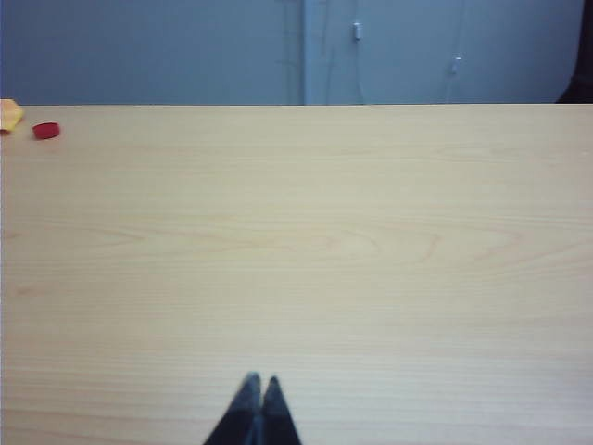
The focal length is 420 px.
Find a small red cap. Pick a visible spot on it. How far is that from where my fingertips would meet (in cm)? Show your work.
Where the fingertips would meet: pixel (263, 392), depth ≈ 9.5 cm
Small red cap: pixel (46, 130), depth ≈ 57.7 cm
Forward = object depth − fingertip depth = 57.7 − 9.5 = 48.2 cm
Right of the fingertips ≈ -34.2 cm
Down from the fingertips ≈ -16.5 cm
Straight-line distance = √(forward² + right² + down²) = √(48.2² + (-34.2)² + (-16.5)²) = 61.4 cm
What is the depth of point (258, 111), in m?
0.663
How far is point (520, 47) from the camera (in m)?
1.697
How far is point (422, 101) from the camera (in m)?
1.821
